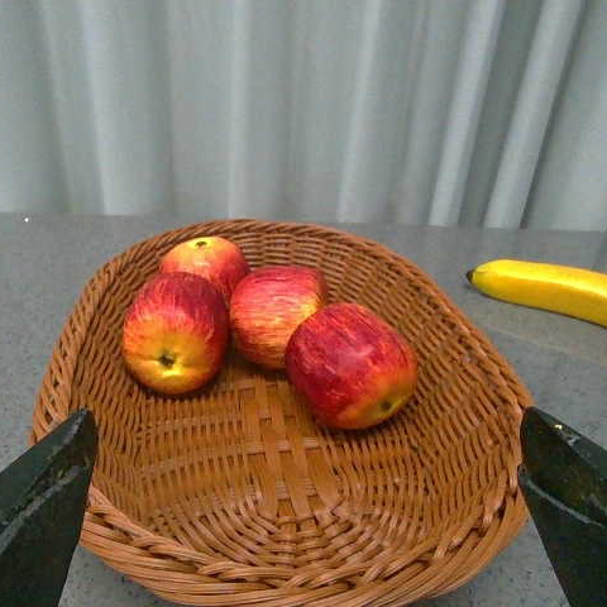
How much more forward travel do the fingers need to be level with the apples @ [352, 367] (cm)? Approx. 13.6 cm.
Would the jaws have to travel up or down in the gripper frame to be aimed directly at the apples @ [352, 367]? The gripper should go down.
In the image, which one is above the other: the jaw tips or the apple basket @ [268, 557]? In the image, the jaw tips are above the apple basket @ [268, 557].
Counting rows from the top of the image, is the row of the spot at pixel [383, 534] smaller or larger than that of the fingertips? The row number is larger for the spot at pixel [383, 534].
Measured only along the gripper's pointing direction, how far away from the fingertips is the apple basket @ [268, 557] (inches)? 2.4 in more.
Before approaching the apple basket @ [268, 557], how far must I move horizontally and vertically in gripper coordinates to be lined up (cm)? Move 0.3 cm left and 13.7 cm down.
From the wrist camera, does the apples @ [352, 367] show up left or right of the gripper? From what I can see, right.
